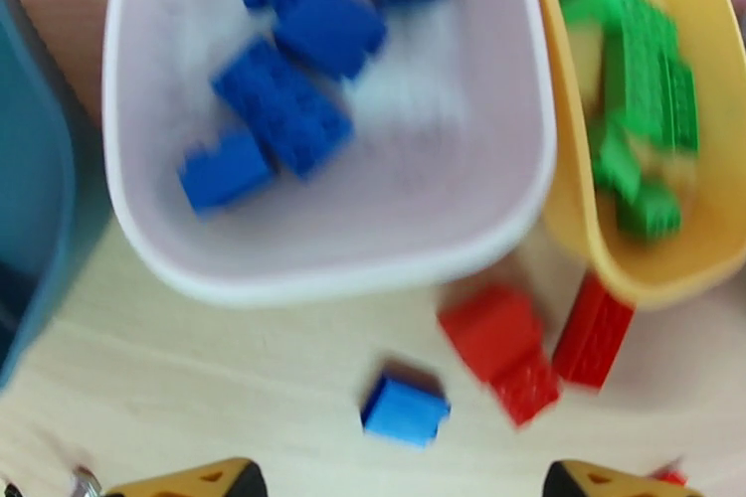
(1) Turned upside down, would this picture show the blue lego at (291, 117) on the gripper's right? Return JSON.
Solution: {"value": "yes"}
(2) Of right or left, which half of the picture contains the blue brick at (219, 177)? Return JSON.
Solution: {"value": "left"}
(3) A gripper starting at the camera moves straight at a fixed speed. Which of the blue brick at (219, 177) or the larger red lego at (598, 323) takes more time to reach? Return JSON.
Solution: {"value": "the larger red lego"}
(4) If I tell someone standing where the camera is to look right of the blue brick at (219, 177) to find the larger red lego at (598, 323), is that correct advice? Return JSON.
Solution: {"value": "yes"}
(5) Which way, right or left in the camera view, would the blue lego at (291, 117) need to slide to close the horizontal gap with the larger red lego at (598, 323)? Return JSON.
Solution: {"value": "right"}
